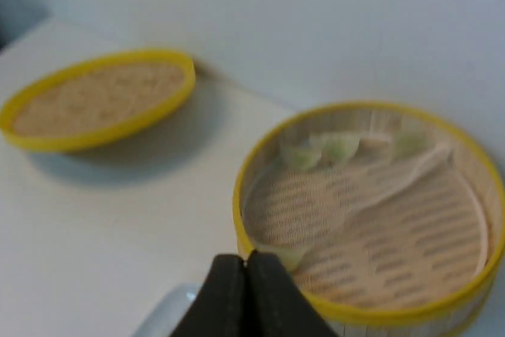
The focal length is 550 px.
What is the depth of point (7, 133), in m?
0.631
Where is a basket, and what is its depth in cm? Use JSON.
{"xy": [432, 312], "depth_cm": 42.8}
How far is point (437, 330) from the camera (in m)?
0.446
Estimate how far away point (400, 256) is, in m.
0.513
